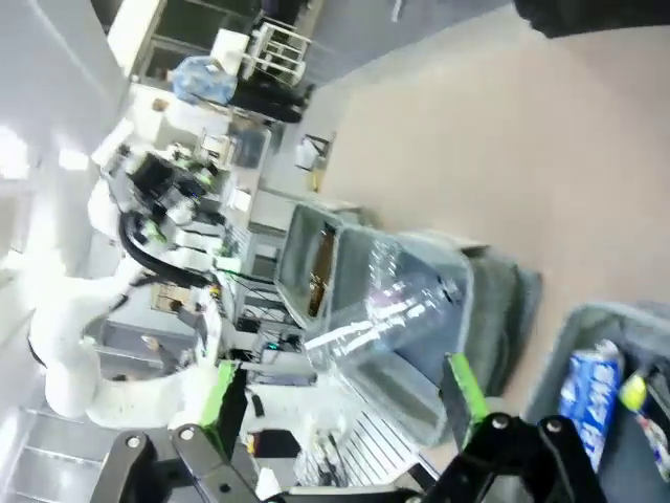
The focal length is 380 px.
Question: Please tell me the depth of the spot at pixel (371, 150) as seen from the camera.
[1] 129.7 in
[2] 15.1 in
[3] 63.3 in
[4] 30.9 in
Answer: [4] 30.9 in

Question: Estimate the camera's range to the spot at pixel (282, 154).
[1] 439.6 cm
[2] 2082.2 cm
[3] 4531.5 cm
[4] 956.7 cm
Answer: [1] 439.6 cm

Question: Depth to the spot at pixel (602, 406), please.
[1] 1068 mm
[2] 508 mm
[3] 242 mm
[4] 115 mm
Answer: [3] 242 mm

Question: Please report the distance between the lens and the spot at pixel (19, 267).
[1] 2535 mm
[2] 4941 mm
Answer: [1] 2535 mm

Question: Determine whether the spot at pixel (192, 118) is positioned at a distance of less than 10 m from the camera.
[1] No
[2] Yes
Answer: [2] Yes

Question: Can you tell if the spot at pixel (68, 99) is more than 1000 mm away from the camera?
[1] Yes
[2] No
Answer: [1] Yes

